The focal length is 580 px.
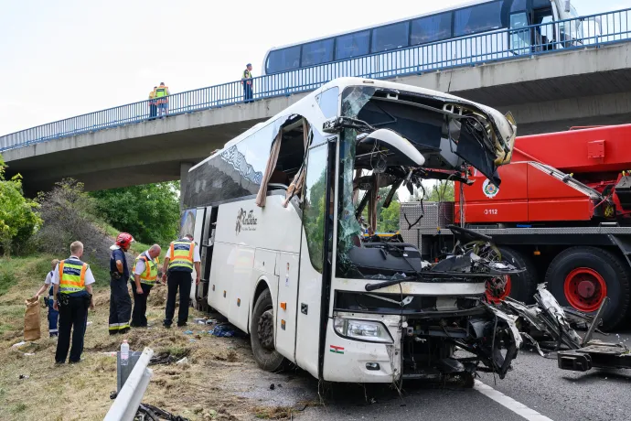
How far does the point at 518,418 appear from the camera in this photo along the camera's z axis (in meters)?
4.88

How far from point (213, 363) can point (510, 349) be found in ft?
11.6

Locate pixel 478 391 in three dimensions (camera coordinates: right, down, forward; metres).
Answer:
(1.63, 1.80, 5.77)

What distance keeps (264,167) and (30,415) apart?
3.66 m

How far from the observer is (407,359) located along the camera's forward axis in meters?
5.28

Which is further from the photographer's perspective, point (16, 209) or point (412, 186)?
point (16, 209)

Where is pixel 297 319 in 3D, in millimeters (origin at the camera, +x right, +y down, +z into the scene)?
(-174, 1067, 5641)

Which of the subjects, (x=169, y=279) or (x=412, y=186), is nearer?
(x=412, y=186)

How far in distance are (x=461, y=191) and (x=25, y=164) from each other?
1133 inches

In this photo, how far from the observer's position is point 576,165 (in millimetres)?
9781

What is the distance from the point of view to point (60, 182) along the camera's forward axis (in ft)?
93.4

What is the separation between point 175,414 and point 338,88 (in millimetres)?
3218

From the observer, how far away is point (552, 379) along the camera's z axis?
6.31 meters

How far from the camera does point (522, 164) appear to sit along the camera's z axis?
394 inches

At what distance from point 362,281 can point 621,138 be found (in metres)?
6.54

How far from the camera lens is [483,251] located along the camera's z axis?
6.35 meters

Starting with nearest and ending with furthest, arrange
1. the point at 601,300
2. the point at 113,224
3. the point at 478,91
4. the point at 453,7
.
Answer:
the point at 601,300 → the point at 478,91 → the point at 453,7 → the point at 113,224

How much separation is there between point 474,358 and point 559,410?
33.6 inches

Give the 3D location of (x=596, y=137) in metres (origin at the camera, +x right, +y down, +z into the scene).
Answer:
(4.67, -1.21, 9.59)

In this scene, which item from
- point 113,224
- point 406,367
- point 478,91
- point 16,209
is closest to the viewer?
point 406,367

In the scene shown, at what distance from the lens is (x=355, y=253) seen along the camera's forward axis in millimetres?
5062

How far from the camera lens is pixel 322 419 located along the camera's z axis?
16.3ft

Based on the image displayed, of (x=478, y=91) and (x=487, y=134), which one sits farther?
(x=478, y=91)
